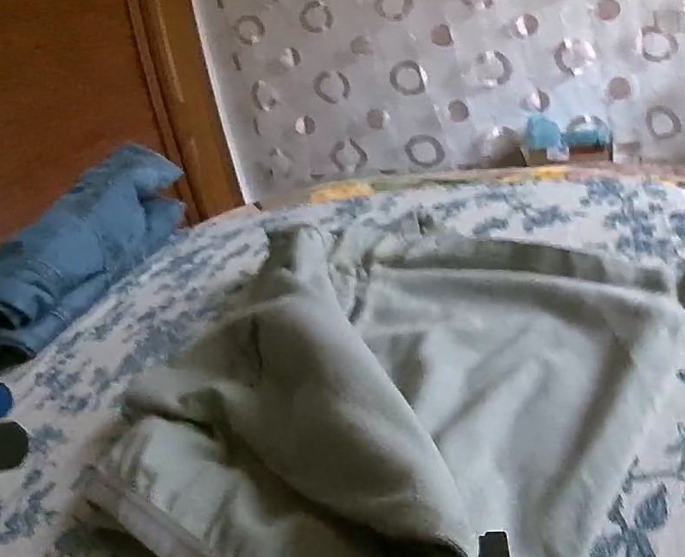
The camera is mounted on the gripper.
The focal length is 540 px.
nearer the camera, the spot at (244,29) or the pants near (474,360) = pants near (474,360)
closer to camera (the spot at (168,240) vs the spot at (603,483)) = spot at (603,483)
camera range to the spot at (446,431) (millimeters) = 207
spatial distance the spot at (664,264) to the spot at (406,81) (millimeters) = 1898
